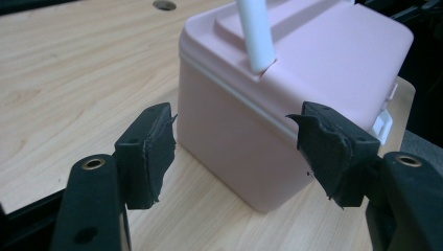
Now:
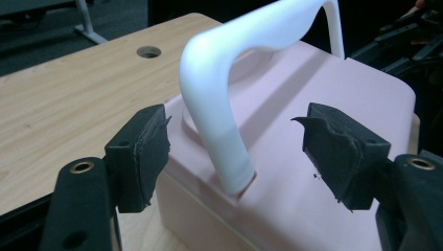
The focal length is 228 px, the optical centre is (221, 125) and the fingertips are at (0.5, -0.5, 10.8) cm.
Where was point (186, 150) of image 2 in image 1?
[216, 45]
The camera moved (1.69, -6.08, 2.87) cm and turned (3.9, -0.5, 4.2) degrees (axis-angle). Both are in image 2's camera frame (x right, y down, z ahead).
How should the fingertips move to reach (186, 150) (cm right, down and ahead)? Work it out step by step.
In image 1: (216, 45)
Lens distortion: small
With the camera's turn undone = (216, 45) rotated by (-3.9, 0.5, -4.2) degrees = (213, 63)
Parallax in y = 63 - 150 = -87 px
Pixels from centre = 63 - 125 = -62 px
Depth = (focal length * move down - pixels from centre * move ahead) / parallax = (228 * (-6.08) - (-62) * 2.87) / (-87) = (-1386.24 - (-177.94)) / (-87) = -1208.3 / (-87) = 13.9 cm
Right of the camera = (x - centre x) * depth / focal length = (186 - 221) * 13.9 / 228 = -2.1 cm
Down from the camera = (y - centre y) * depth / focal length = (150 - 125) * 13.9 / 228 = 1.5 cm
From the fingertips = (right, down, depth) - fingertips = (-2.1, 1.5, 13.9) - (0.5, -0.5, 10.8) = (-2.6, 2.0, 3.1) cm
Between the fingers? no
